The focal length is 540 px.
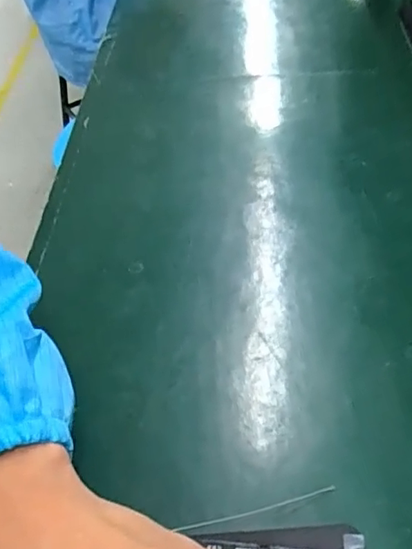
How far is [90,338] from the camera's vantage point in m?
0.402

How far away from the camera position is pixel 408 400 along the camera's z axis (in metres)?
0.366

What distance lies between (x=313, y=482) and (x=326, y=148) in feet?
1.105

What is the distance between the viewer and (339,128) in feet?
1.863

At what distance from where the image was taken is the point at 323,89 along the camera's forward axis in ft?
2.028

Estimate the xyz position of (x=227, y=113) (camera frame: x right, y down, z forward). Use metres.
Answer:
(0.024, -0.183, 0.605)

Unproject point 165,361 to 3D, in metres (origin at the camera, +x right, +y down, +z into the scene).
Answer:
(-0.029, 0.063, 0.394)

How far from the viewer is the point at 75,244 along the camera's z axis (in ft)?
1.559

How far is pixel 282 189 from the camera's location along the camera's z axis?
0.498 m

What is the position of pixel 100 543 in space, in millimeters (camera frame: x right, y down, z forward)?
(-46, 117, 239)

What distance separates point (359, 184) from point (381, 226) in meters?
0.055

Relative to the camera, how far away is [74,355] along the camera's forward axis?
0.391m

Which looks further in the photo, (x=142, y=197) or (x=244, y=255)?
(x=142, y=197)

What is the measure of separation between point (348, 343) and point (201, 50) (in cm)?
49.8

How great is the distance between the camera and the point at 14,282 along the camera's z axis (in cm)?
34.4

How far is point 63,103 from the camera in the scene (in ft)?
5.313

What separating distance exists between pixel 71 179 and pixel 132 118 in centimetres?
12.4

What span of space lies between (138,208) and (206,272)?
10.8 centimetres

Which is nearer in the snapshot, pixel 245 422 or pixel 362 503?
pixel 362 503

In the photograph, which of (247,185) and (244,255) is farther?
(247,185)

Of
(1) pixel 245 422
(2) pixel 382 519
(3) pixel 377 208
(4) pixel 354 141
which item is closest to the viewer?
(2) pixel 382 519

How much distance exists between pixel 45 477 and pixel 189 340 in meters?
0.169

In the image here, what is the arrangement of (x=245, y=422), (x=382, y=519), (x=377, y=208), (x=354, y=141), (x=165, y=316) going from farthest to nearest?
(x=354, y=141) > (x=377, y=208) > (x=165, y=316) > (x=245, y=422) > (x=382, y=519)
